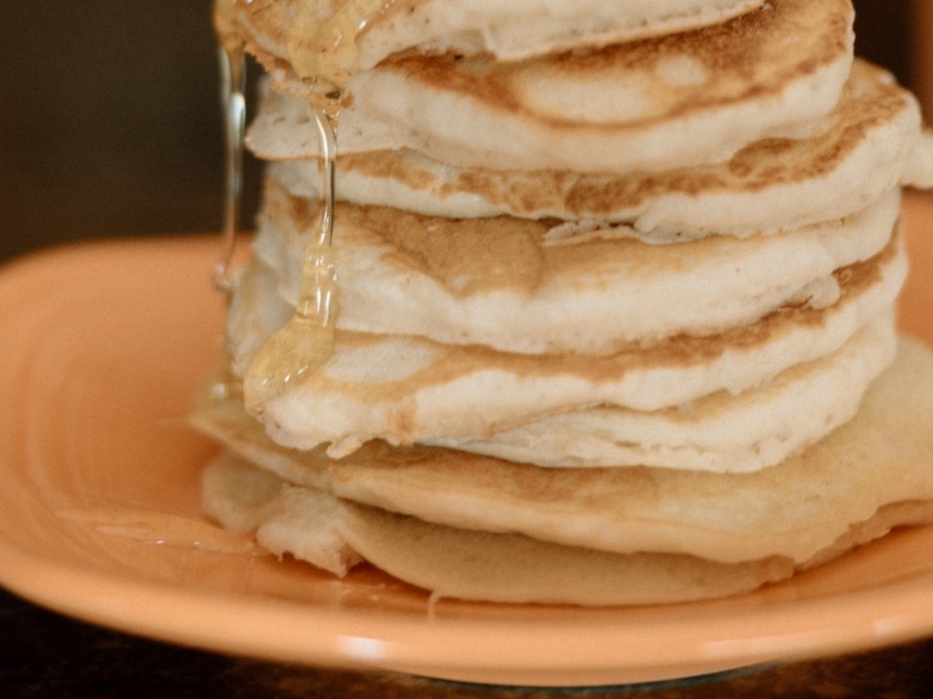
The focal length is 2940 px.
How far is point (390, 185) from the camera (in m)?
0.447
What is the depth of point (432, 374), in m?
0.433
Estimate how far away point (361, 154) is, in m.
0.451
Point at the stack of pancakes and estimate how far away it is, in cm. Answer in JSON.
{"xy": [587, 262], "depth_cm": 43.7}
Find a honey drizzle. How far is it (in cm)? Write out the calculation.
Location: (312, 295)
Edges: (261, 414), (335, 113)
Size in pixels = sqrt((335 - 261)^2 + (414 - 113)^2) = 310 px
Real size: about 4.7 cm
Depth = focal length * real size / size in pixels = 2940 * 4.7 / 310 = 44.6 cm
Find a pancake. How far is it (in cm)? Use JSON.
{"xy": [668, 503], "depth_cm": 43.4}
